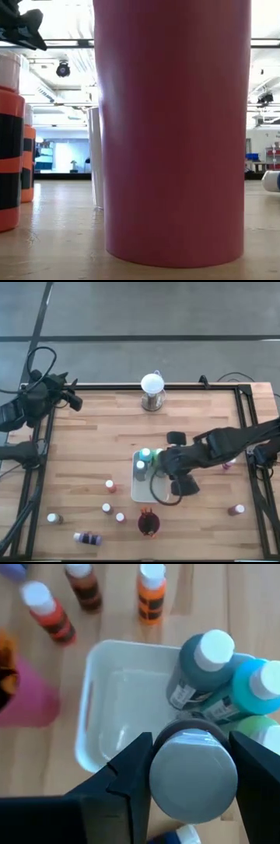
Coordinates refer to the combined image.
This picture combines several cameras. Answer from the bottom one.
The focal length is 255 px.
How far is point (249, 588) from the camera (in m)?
0.395
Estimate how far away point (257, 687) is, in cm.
19.7
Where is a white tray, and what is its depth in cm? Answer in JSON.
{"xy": [120, 696], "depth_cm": 33.9}
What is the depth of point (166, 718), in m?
0.340
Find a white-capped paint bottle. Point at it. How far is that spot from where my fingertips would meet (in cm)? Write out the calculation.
Where the fingertips would meet: pixel (197, 744), depth ≈ 10.9 cm
White-capped paint bottle: pixel (193, 778), depth ≈ 8.1 cm
Forward = object depth − fingertip depth = 8.1 − 10.9 = -2.8 cm
Right of the fingertips ≈ -0.4 cm
Down from the fingertips ≈ 0.6 cm
Straight-line distance = √(forward² + right² + down²) = √((-2.8)² + (-0.4)² + 0.6²) = 2.9 cm
